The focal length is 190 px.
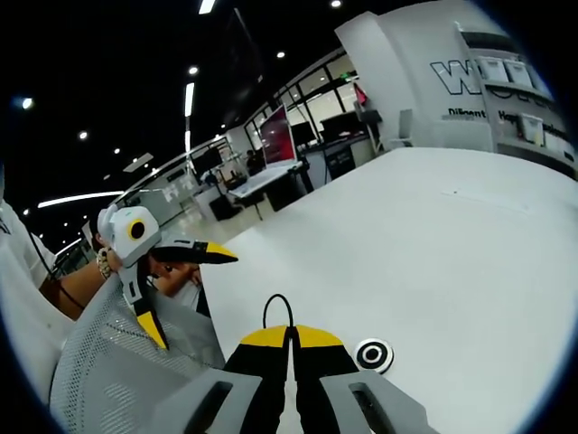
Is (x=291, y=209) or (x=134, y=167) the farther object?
(x=134, y=167)

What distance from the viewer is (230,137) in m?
4.26

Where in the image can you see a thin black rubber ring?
(277,312)

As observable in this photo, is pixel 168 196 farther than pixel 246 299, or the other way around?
pixel 168 196

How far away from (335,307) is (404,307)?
0.09 meters

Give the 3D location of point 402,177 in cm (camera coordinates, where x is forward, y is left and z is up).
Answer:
(52.2, -35.7, 17.0)

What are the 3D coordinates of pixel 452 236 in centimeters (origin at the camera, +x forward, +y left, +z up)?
(24.1, -27.8, -1.0)

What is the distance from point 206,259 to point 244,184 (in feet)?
1.98

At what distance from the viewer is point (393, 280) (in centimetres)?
23.3

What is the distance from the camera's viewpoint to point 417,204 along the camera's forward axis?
14.34 inches

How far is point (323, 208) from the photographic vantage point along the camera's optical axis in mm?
525

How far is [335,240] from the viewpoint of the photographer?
371 mm

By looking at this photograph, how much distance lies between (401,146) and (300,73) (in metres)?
2.40

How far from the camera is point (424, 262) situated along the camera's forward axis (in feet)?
0.76

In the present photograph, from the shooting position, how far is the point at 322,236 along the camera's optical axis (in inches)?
15.77

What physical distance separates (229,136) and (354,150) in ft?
11.68

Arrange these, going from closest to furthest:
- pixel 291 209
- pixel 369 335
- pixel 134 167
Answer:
pixel 369 335
pixel 291 209
pixel 134 167

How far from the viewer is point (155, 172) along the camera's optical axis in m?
3.65
